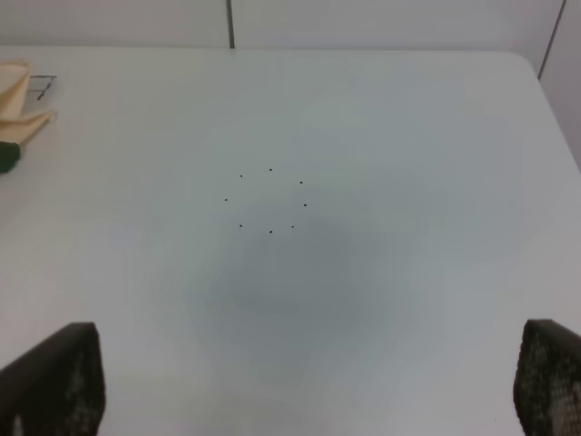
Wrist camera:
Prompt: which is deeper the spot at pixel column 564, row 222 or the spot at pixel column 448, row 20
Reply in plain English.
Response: It's the spot at pixel column 448, row 20.

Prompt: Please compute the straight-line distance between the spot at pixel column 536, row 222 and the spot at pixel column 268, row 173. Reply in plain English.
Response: About 244 mm.

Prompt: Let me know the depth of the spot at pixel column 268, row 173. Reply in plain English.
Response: 522 mm.

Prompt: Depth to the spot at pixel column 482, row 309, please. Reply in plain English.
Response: Its depth is about 429 mm.

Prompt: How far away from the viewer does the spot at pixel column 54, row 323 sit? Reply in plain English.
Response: Estimated at 413 mm.

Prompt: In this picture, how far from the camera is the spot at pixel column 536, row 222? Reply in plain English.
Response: 491 mm from the camera.

